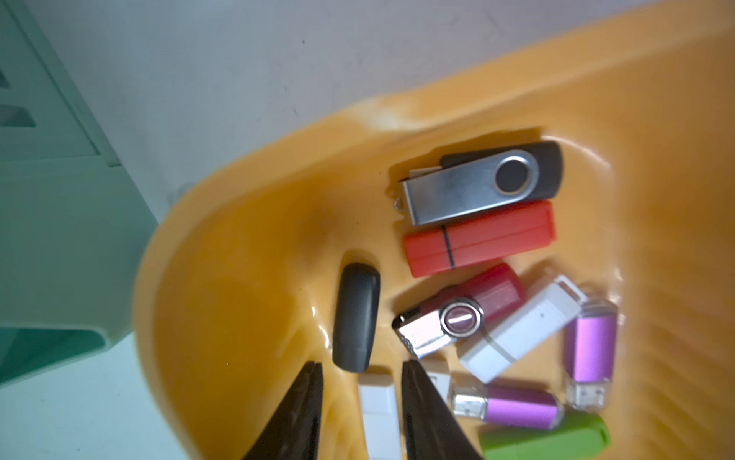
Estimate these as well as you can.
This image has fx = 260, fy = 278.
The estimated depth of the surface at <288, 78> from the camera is 10.0 cm.
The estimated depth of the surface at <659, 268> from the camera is 9.9 cm.
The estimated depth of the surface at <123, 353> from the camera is 15.8 cm.
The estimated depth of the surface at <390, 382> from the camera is 13.2 cm.
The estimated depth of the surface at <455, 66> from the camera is 9.3 cm.
